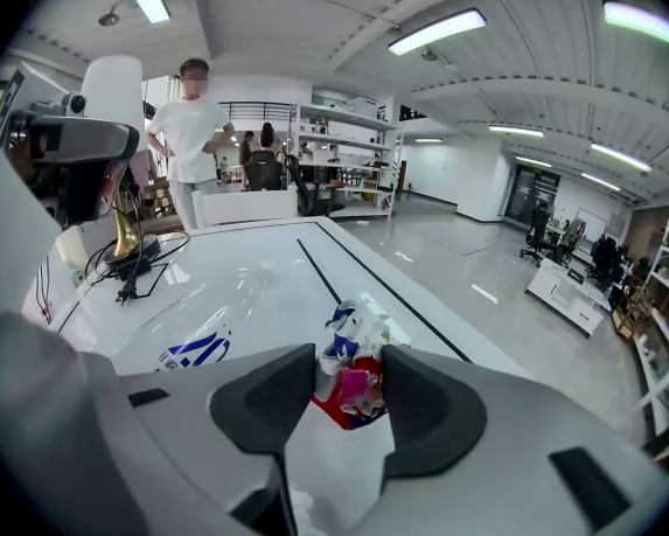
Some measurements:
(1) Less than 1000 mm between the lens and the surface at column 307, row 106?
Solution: no
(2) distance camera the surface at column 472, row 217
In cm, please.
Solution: 465.6 cm
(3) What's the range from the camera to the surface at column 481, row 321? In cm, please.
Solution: 119.0 cm
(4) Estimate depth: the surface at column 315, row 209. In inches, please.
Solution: 87.5 in
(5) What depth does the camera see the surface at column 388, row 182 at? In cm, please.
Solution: 346.5 cm
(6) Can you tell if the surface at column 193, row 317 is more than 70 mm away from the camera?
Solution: yes
